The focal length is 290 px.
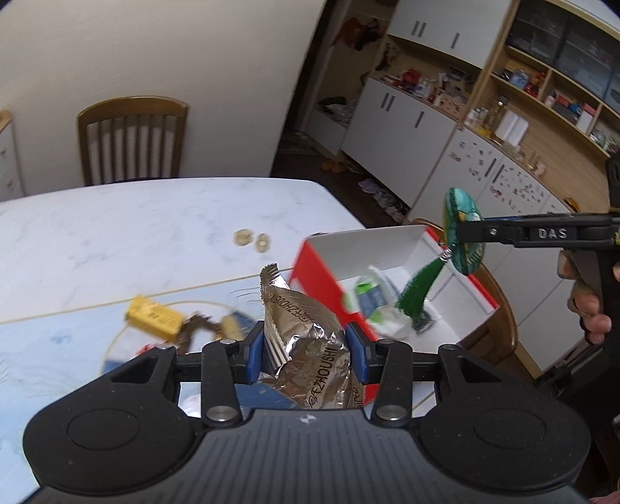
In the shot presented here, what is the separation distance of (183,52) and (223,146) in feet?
1.684

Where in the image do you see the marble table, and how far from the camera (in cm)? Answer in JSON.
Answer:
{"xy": [155, 228], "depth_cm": 45.1}

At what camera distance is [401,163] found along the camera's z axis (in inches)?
86.66

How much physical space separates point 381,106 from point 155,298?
246.5cm

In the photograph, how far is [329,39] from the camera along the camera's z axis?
2.420 meters

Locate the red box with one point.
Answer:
(394, 276)

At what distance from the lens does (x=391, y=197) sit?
2451mm

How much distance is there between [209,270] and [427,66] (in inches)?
106.15

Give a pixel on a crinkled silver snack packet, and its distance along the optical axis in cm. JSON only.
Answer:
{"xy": [305, 341], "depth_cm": 12.5}

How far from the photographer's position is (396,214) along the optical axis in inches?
92.08

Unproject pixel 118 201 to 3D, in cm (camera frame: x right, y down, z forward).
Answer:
(-36.3, -11.1, 46.8)

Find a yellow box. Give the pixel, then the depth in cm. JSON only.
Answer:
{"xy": [152, 319], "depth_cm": 30.5}

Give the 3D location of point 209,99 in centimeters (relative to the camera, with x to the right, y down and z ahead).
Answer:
(-42.1, -68.2, 106.7)

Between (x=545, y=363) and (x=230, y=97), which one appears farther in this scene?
(x=545, y=363)

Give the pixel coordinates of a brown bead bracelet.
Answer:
[193,326]

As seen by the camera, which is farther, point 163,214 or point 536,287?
point 536,287

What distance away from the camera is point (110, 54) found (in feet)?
2.239

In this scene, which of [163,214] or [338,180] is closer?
[163,214]

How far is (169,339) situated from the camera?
1.030ft

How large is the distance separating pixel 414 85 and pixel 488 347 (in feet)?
8.152

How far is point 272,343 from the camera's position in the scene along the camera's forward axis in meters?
0.127

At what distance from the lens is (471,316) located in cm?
45.6
